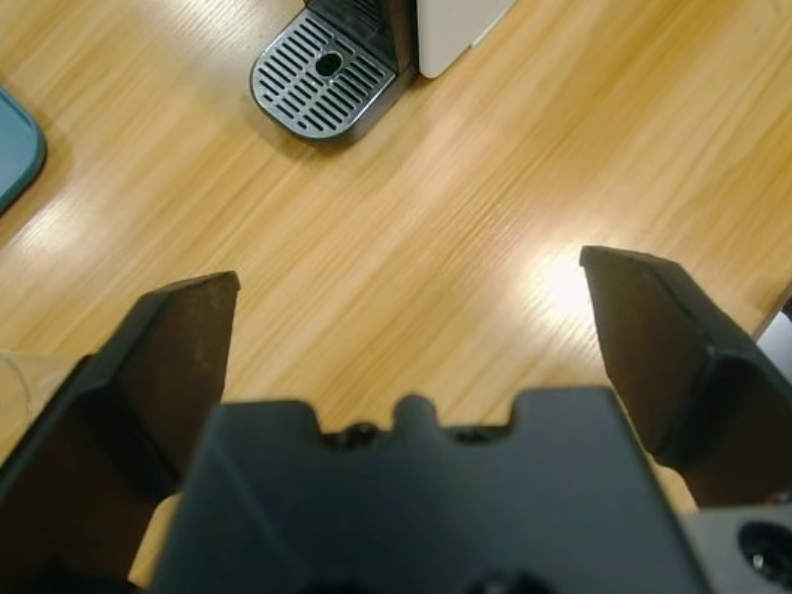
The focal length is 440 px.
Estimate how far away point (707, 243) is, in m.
0.292
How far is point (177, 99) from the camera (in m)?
0.322
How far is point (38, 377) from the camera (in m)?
0.229
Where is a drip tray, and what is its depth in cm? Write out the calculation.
Pixel: (316, 81)
Edge pixels: (268, 47), (370, 121)
Size in the image = sqrt((370 - 268)^2 + (121 - 47)^2) = 126 px
Actual size ≈ 8.6 cm
Distance from the camera = focal length * actual size / size in the image = 440 * 8.6 / 126 = 30.0 cm
